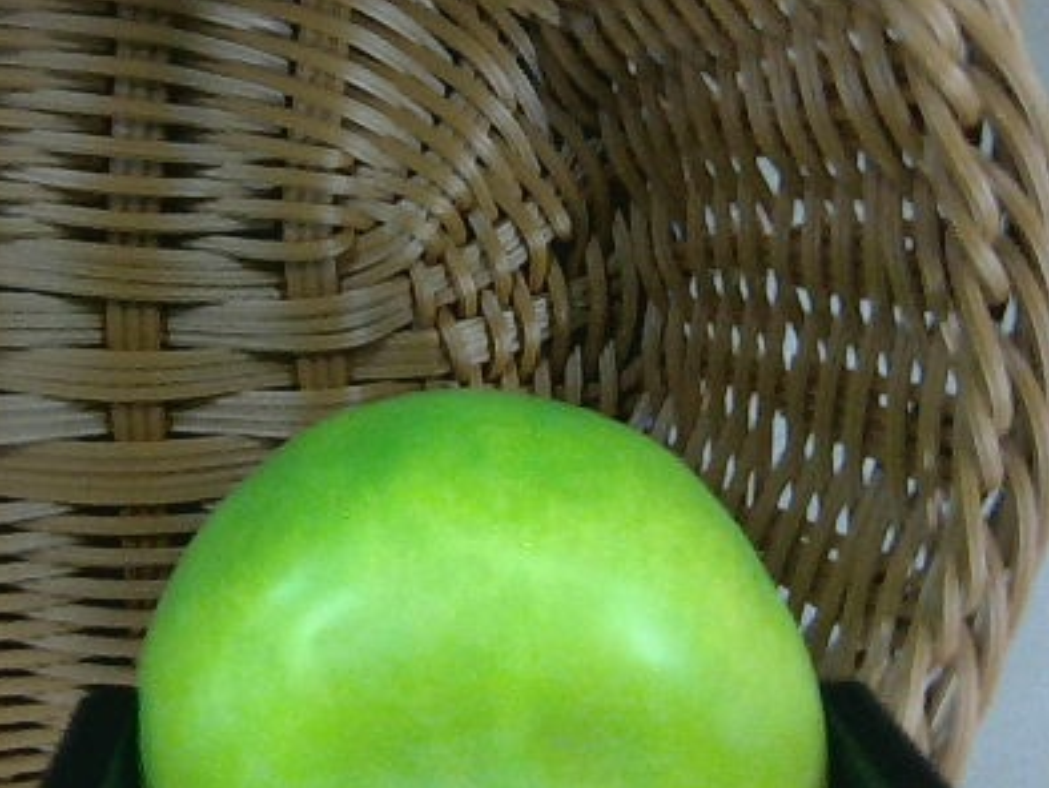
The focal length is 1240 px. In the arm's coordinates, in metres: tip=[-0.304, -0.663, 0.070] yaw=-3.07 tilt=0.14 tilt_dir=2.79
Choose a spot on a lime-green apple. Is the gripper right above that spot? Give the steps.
Lime-green apple: at (472, 669)
Spot straight below the gripper: (466, 730)
Gap right in the image ≈ -0.003 m
Gap up in the image ≈ 0.019 m
Image right, in the arm's axes = (cos(yaw), sin(yaw)) = (cos(-3.07), sin(-3.07)) = (-0.997, -0.072)
Image up, in the arm's axes = (-sin(yaw), cos(yaw)) = (0.072, -0.997)
Move = gap right × image right + gap up × image up = -0.003 × (-0.997, -0.072) + 0.019 × (0.072, -0.997) = (0.004, -0.019) m
Target = tip + move = (-0.304, -0.663) + (0.004, -0.019) = (-0.300, -0.682) m
Length of the move = √(0.004² + (-0.019)²) = 0.019 m
Lined up (within 0.02 m)? 0.019 < 0.02, so yes
